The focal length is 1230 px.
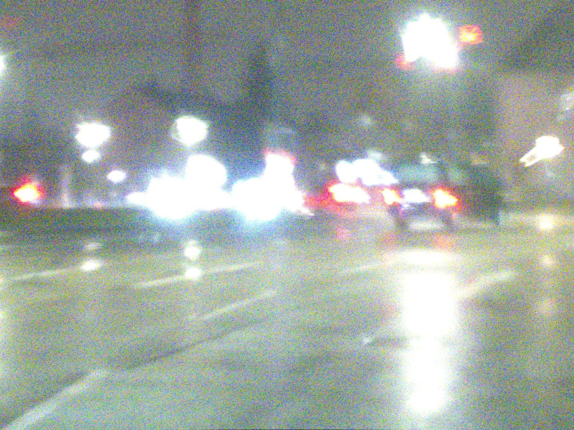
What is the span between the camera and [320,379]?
30.5ft

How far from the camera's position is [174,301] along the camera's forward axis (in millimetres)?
14878

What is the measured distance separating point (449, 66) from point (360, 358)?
36227 mm

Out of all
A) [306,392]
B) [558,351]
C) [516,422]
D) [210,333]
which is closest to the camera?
[516,422]

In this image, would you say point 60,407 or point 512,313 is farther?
point 512,313

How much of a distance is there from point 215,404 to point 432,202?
82.4 feet

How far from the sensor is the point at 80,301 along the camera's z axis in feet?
48.2

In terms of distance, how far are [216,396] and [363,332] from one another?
3.81 m

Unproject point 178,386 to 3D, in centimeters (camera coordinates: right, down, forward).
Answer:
(-78, 123, 887)

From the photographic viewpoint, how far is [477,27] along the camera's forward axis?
4525 cm

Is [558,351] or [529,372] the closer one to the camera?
[529,372]

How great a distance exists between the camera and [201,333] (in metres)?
12.0

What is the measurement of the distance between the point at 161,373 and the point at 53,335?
2481mm

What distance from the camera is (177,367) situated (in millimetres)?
9805

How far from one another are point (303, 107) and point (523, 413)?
124 ft

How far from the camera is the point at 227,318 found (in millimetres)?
13245

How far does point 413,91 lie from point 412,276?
2821cm

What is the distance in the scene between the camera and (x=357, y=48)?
4575 centimetres

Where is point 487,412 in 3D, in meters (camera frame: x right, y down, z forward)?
(1.31, 1.29, 8.04)

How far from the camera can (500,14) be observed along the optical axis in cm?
4506

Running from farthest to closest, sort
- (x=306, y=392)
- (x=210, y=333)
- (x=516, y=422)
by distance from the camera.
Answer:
(x=210, y=333)
(x=306, y=392)
(x=516, y=422)

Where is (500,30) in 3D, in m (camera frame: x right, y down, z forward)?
(7.85, -6.74, 45.20)

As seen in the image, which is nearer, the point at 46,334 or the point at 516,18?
the point at 46,334
